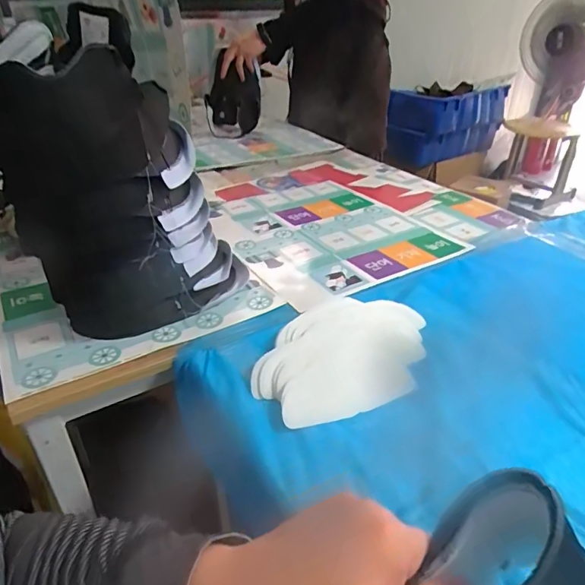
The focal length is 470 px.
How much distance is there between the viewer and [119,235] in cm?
57.8

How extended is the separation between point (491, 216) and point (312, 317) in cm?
60.2

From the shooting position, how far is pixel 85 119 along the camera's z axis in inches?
17.89

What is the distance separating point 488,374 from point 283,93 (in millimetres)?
1621

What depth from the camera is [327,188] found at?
3.969 ft

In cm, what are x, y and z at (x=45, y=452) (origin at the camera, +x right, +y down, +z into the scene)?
(-31.8, 20.6, 60.4)

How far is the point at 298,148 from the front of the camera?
146.7cm

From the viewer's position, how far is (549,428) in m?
0.54

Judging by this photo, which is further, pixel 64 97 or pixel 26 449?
pixel 26 449

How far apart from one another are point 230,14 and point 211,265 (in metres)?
1.23

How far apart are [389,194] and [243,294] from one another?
59.4cm

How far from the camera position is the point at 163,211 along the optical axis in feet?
2.06

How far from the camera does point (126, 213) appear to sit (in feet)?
1.86

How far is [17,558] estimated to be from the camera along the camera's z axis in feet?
1.00

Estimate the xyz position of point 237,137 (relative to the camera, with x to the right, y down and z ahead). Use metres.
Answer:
(-0.188, -0.528, 1.601)

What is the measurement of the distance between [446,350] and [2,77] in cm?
60.0

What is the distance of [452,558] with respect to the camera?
24.7 cm

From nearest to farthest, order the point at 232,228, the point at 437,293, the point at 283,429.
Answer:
the point at 283,429
the point at 437,293
the point at 232,228

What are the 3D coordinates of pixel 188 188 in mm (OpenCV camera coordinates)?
(-152, -152, 682)

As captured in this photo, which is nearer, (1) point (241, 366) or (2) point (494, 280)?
(1) point (241, 366)

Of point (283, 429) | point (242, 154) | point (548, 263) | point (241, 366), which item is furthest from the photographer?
point (242, 154)

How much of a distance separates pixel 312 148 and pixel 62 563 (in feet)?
4.45
